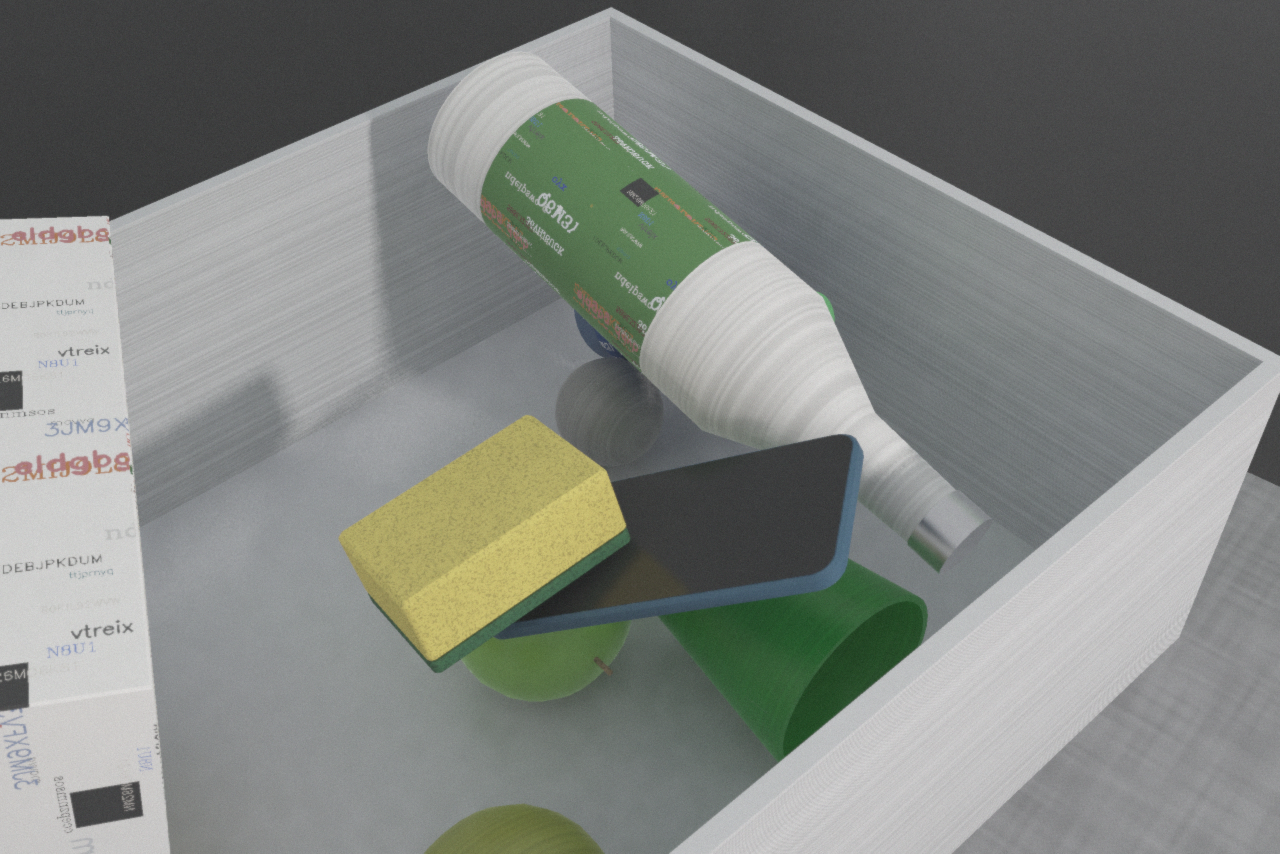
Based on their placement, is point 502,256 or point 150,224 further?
point 502,256

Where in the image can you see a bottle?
(677, 286)

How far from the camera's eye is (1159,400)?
0.562 metres

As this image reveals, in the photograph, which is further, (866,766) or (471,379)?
(471,379)

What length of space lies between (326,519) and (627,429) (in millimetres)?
162

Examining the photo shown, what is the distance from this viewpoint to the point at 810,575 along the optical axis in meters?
0.464

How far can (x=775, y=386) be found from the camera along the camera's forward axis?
1.775 feet

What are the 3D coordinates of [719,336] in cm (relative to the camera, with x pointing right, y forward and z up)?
(3.2, 54.4, 3.6)

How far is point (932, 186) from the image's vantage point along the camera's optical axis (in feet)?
1.981

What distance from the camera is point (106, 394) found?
16.84 inches

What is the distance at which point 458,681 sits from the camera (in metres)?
0.619

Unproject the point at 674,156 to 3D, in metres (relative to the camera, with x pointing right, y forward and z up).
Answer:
(0.019, 0.743, 0.149)

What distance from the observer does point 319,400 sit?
73.1 centimetres

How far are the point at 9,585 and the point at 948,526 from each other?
0.328 meters

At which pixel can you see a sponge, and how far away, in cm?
(485, 540), 48.9 cm

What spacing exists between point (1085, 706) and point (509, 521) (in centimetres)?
26.7

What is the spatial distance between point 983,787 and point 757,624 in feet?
0.358

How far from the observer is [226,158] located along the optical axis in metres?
2.145

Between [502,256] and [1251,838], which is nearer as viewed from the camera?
[1251,838]
